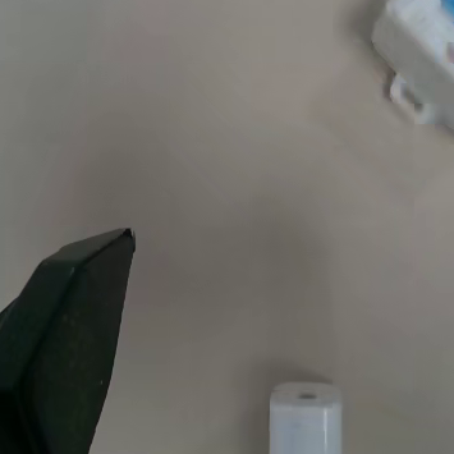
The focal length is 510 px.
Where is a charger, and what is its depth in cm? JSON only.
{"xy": [302, 443], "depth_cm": 16.3}
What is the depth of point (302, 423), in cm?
16.3
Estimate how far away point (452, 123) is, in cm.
18.9
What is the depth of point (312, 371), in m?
0.18
